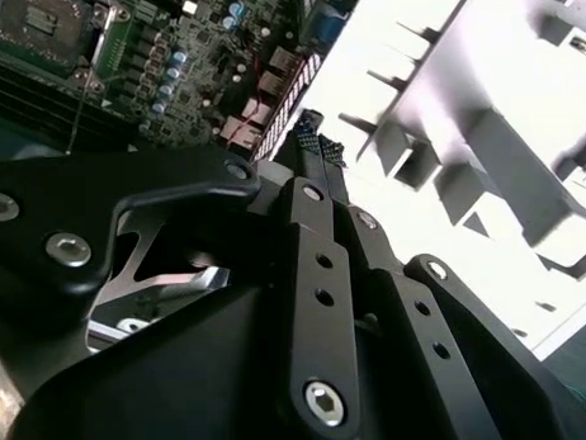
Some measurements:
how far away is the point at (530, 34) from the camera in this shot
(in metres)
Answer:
roughly 0.343 metres
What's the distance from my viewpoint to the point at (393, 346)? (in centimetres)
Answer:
roughly 8.9 centimetres
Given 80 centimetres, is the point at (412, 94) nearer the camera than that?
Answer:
yes
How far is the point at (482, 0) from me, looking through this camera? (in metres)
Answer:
roughly 0.331 metres
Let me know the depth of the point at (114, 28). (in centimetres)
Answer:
roughly 32.0 centimetres
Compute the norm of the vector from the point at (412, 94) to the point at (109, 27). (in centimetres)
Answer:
roughly 21.7 centimetres
